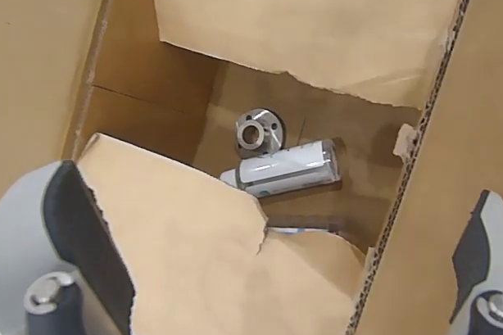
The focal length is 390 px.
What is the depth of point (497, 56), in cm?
15.9
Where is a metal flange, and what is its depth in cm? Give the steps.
Location: (259, 129)
Endpoints: (235, 136), (284, 127)
Size in the image = sqrt((284 - 235)**2 + (136 - 127)**2) = 50 px
Actual size ~ 5.0 cm
Distance = focal length * actual size / size in the image = 390 * 5.0 / 50 = 39.0 cm
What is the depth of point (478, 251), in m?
0.102
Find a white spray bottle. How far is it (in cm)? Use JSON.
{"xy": [287, 166], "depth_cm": 35.9}
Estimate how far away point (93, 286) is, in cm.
9.2
